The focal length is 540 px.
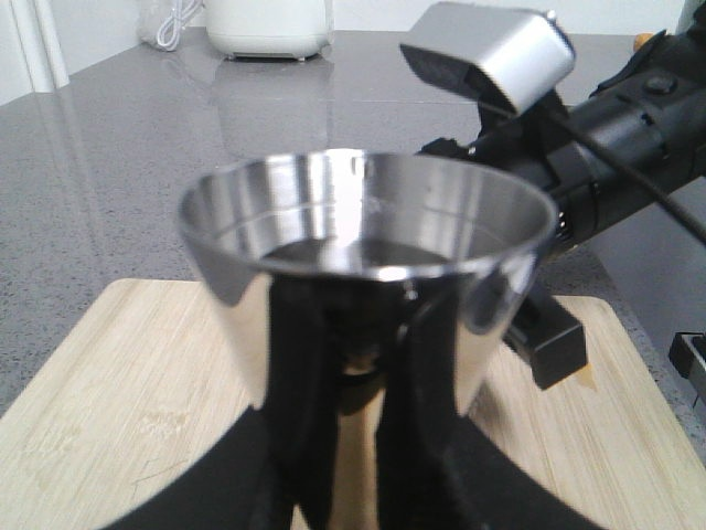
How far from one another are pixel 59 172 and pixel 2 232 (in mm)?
115

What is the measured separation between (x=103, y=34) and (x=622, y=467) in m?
0.97

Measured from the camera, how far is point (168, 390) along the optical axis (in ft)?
0.78

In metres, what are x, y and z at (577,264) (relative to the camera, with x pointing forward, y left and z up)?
(0.369, -0.151, -0.015)

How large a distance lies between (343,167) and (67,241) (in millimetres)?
347

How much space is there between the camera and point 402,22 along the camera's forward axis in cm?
120.3

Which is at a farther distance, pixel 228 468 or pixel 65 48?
pixel 65 48

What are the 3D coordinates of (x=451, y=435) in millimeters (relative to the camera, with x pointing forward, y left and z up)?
(80, -14, -28)

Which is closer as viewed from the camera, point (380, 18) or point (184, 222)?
point (184, 222)

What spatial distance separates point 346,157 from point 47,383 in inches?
7.92

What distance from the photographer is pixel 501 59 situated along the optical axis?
0.18 metres

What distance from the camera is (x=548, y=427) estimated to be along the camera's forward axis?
0.727 ft

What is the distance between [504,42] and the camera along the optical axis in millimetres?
182

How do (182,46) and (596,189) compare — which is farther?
(182,46)

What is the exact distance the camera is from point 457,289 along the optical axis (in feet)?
0.18

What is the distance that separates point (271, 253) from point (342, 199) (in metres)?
0.02

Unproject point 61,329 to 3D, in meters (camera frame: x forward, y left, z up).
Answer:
(0.303, 0.161, -0.048)

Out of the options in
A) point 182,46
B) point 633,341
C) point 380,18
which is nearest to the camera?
point 633,341

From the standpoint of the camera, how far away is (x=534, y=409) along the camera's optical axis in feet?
0.75

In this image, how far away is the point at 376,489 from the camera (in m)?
0.08

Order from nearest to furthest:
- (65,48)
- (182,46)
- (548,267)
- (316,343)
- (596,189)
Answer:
(316,343) < (596,189) < (548,267) < (65,48) < (182,46)

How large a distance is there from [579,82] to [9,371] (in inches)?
32.17

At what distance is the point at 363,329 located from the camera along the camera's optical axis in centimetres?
5.9
